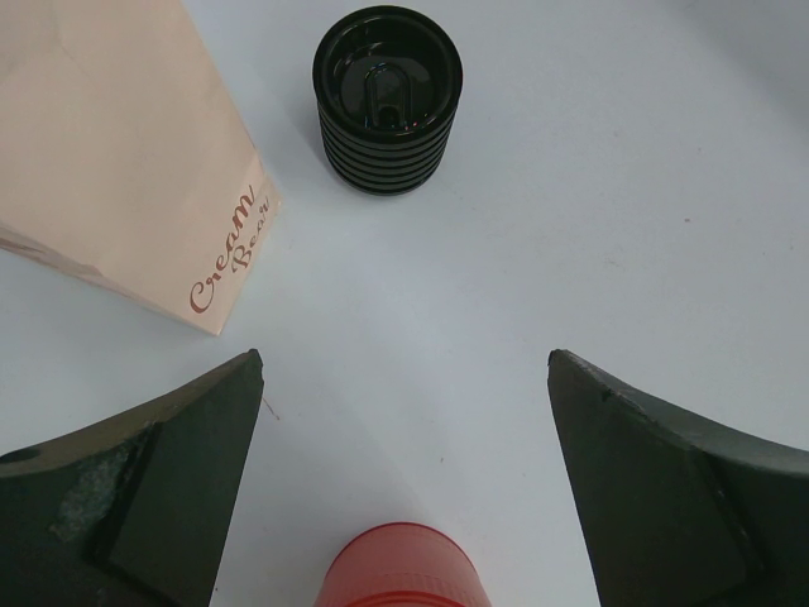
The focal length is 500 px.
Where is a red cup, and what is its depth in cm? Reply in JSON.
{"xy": [400, 563], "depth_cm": 23.1}
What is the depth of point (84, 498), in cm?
6.9
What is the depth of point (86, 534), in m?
0.069
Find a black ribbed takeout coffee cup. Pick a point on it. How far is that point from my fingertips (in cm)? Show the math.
Where the fingertips would meet: at (402, 366), depth ≈ 14.9 cm
Black ribbed takeout coffee cup: at (388, 72), depth ≈ 31.2 cm
Forward = object depth - fingertip depth = 31.2 - 14.9 = 16.3 cm
Right of the fingertips ≈ -1.1 cm
Down from the fingertips ≈ -16.7 cm
Total distance = sqrt(forward^2 + right^2 + down^2) = sqrt(16.3^2 + (-1.1)^2 + (-16.7)^2) = 23.4 cm
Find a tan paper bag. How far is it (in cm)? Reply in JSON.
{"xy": [135, 189], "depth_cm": 20.9}
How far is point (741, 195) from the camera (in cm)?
37.9
